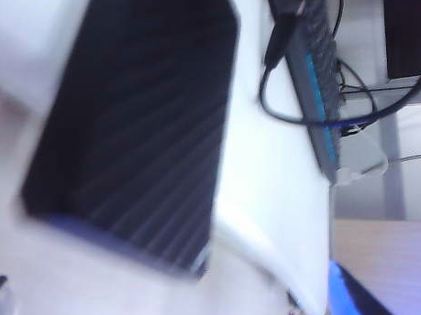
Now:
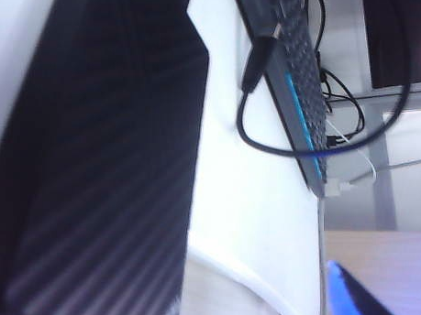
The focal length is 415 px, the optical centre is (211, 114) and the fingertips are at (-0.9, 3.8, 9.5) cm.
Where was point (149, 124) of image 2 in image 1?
[187, 75]
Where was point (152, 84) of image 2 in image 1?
[191, 38]
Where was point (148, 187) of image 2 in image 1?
[185, 134]
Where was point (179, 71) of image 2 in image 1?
[213, 32]
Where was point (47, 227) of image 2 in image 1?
[106, 147]
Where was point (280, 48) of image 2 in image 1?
[302, 26]
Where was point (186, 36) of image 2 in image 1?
out of view
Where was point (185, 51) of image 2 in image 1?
[219, 14]
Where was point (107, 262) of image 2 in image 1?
[152, 192]
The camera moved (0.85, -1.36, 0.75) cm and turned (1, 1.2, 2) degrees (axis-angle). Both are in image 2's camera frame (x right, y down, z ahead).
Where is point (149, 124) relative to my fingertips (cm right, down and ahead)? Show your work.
Same point in image 1: (187, 75)
Lens distortion: small
Without the rotation = (187, 75) rotated by (-1, -1.2, -2) degrees = (177, 83)
Parallax in y = 83 − 124 = -41 px
Pixels from centre = 83 − 114 = -31 px
Depth = (focal length × move down − pixels from centre × move ahead) ÷ parallax = (415 × (-1.36) − (-31) × 0.75) ÷ (-41) = (-564.4 − (-23.25)) ÷ (-41) = -541.15 ÷ (-41) = 13.2 cm
Right of the camera = (x − centre x) × depth ÷ focal length = (149 − 211) × 13.2 ÷ 415 = -2.0 cm
Down from the camera = (y − centre y) × depth ÷ focal length = (124 − 114) × 13.2 ÷ 415 = 0.3 cm
Offset = (right, down, depth) − fingertips = (-2.0, 0.3, 13.2) − (-0.9, 3.8, 9.5) = (-1.1, -3.5, 3.7) cm
Between the fingers? no
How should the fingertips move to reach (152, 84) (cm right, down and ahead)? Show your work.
Same point in image 1: (191, 38)
Lens distortion: small
Without the rotation = (191, 38) rotated by (-1, -1.2, -2) degrees = (180, 46)
Parallax in y = 46 − 84 = -38 px
Pixels from centre = 46 − 114 = -68 px
Depth = (focal length × move down − pixels from centre × move ahead) ÷ parallax = (415 × (-1.36) − (-68) × 0.75) ÷ (-38) = (-564.4 − (-51)) ÷ (-38) = -513.4 ÷ (-38) = 13.5 cm
Right of the camera = (x − centre x) × depth ÷ focal length = (152 − 211) × 13.5 ÷ 415 = -1.9 cm
Down from the camera = (y − centre y) × depth ÷ focal length = (84 − 114) × 13.5 ÷ 415 = -1.0 cm
Offset = (right, down, depth) − fingertips = (-1.9, -1.0, 13.5) − (-0.9, 3.8, 9.5) = (-1.0, -4.8, 4.0) cm
Between the fingers? no
